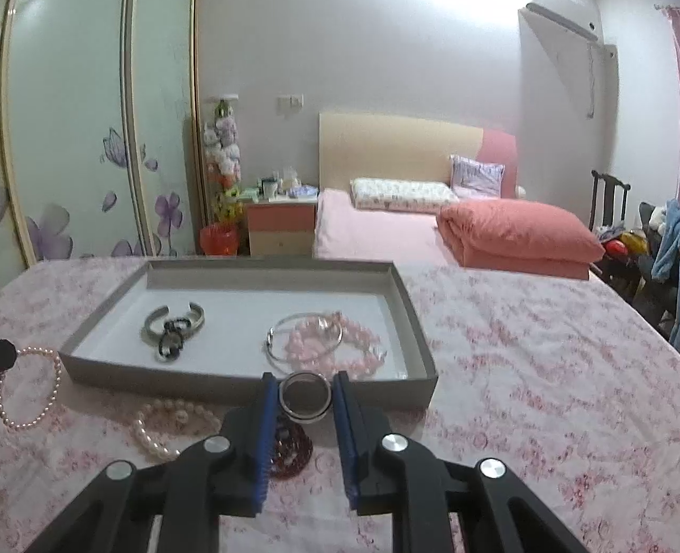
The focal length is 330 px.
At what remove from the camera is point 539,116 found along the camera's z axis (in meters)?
2.03

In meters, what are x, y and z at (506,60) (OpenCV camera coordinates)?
(1.329, -1.677, 1.852)

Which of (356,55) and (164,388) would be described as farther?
(356,55)

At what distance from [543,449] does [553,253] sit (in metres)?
1.20

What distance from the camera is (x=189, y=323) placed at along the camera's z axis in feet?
1.02

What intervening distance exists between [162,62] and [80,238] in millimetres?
1203

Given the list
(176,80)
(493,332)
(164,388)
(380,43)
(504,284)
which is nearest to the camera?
(164,388)

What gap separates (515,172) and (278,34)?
6.503ft

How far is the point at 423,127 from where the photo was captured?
2.05 meters

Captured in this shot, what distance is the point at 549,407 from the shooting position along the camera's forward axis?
0.749ft

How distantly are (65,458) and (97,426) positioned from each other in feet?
0.13

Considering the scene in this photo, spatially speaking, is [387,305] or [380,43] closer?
[387,305]

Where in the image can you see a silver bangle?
(305, 397)

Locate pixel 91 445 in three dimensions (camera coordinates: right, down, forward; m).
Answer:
(-0.184, 0.124, 0.165)

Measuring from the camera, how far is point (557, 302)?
40.1 centimetres

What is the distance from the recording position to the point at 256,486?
0.06 metres

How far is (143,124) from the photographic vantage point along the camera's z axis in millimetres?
1351

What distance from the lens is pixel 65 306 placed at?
33.2 cm
